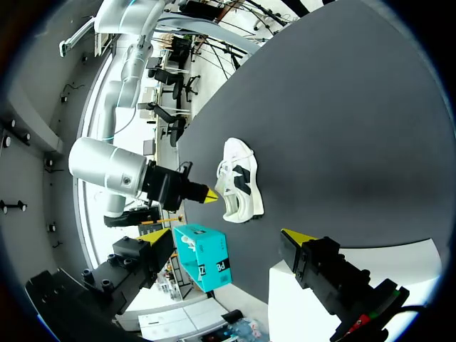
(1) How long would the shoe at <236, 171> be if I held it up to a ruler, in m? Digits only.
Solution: 0.28
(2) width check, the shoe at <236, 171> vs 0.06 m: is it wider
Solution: yes
